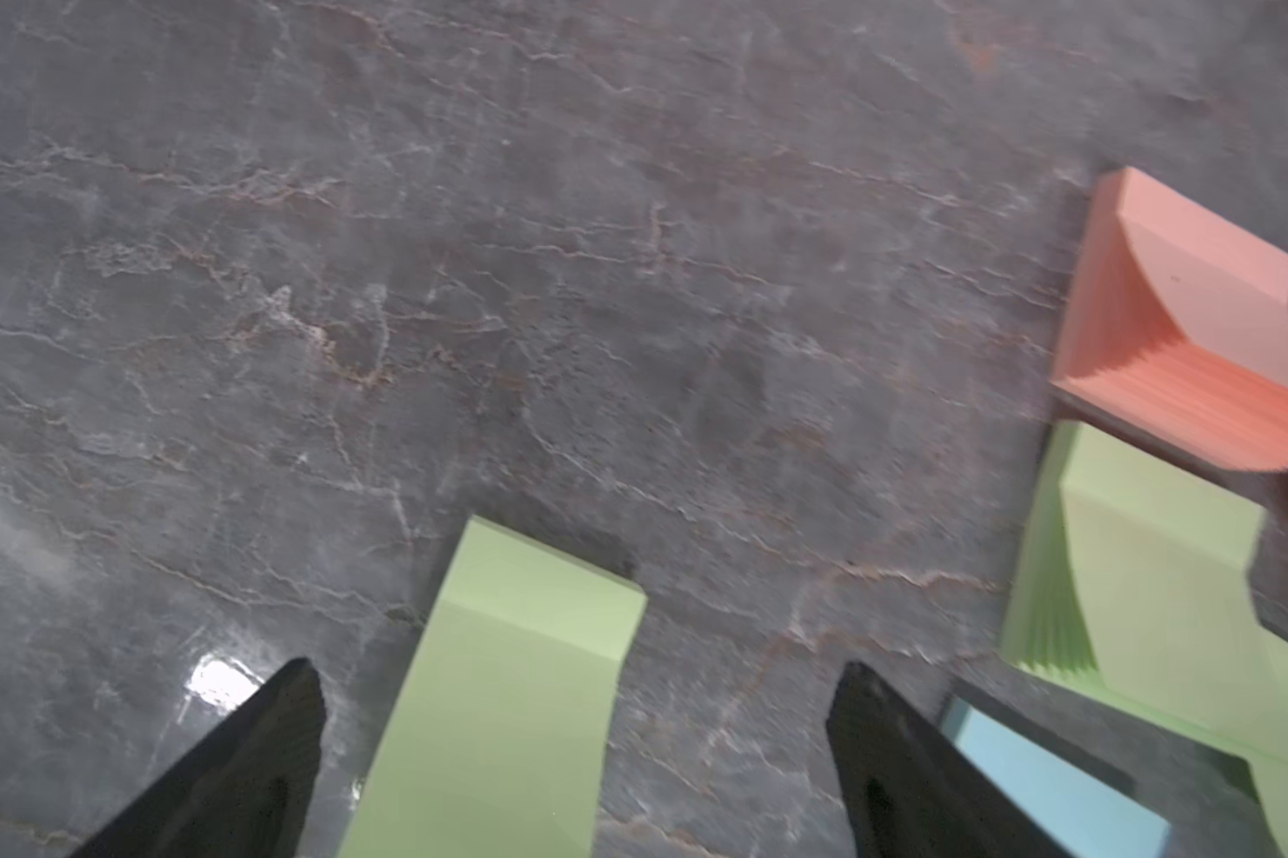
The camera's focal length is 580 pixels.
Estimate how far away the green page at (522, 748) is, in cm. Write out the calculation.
Actual size: about 4.9 cm
Edges: (397, 701), (600, 777)
Size in pixels = sqrt((600 - 397)^2 + (777 - 701)^2) = 217 px
Depth = focal length * actual size / size in pixels = 580 * 4.9 / 217 = 13.1 cm
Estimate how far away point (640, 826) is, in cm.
15.9
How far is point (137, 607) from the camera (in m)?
0.143
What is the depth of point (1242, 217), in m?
0.215
